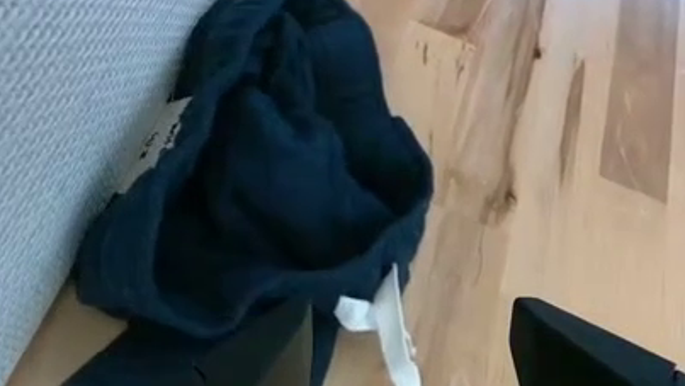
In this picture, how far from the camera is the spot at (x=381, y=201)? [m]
~0.246 meters
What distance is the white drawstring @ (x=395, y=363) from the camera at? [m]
~0.216 meters
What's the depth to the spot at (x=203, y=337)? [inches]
~8.0 inches
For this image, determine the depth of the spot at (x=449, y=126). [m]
~0.315 meters
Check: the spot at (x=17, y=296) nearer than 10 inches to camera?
yes
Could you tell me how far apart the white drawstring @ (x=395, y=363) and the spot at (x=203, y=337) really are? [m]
~0.076 meters
